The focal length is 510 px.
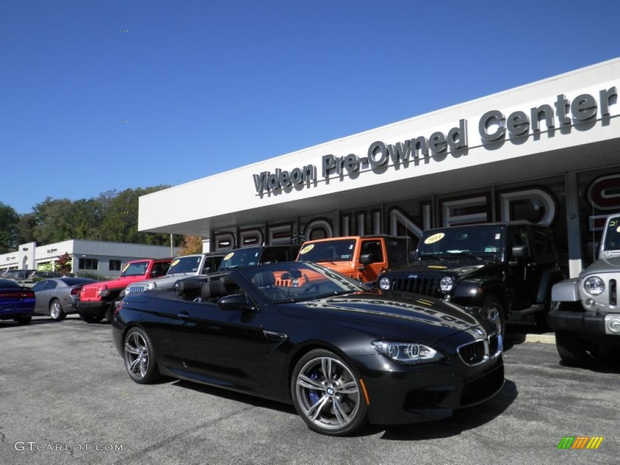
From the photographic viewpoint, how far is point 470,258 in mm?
7941

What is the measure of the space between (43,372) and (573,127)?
11008 millimetres

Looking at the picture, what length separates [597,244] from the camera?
12398mm

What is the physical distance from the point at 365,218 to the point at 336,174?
325 centimetres

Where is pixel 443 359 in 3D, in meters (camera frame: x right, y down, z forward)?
(0.97, 0.92, 3.67)

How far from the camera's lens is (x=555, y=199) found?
13.9 m

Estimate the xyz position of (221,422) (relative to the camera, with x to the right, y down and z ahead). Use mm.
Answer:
(-751, 1623, 4320)

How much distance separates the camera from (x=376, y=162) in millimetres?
14703

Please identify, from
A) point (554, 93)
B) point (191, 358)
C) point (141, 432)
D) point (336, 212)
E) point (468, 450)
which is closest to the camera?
point (468, 450)

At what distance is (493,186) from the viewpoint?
1519 cm

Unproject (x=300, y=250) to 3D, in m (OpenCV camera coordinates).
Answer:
(-0.24, 0.45, 12.27)

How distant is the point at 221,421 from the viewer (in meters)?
4.37

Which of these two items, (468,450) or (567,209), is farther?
(567,209)

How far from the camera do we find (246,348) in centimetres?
454

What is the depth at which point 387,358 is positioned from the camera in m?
3.65

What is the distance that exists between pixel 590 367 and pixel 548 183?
917 centimetres

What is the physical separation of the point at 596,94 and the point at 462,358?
30.5ft

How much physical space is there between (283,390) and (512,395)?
2.23 meters

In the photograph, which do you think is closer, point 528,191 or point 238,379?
point 238,379

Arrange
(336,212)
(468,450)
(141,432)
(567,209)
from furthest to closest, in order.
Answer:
(336,212) > (567,209) > (141,432) > (468,450)

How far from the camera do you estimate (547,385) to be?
5.19 meters

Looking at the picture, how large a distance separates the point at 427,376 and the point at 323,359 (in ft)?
2.68

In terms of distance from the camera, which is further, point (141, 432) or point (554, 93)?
point (554, 93)
